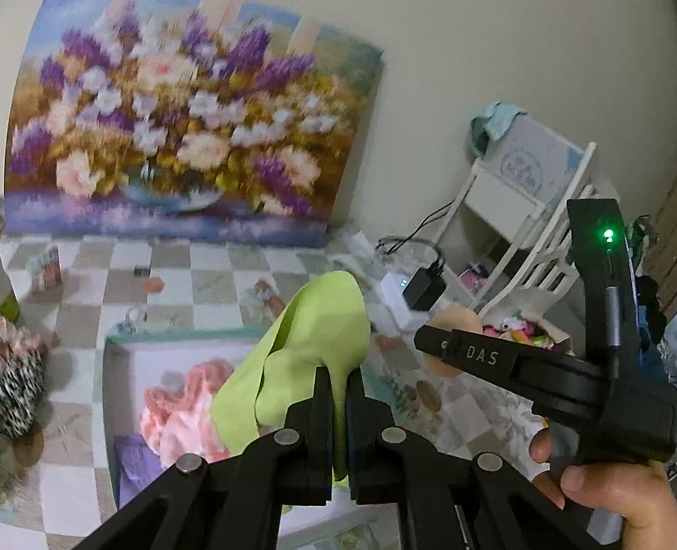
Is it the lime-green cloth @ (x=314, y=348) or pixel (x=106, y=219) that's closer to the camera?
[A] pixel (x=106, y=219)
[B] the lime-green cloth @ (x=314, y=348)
B
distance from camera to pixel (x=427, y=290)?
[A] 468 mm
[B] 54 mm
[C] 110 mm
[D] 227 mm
A
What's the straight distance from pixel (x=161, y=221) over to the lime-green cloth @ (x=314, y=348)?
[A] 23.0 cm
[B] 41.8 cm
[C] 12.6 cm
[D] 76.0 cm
B
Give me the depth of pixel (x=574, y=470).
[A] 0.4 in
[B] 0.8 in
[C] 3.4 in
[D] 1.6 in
C
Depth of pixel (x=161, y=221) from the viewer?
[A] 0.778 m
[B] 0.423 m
B
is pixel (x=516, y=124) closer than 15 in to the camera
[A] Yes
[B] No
B
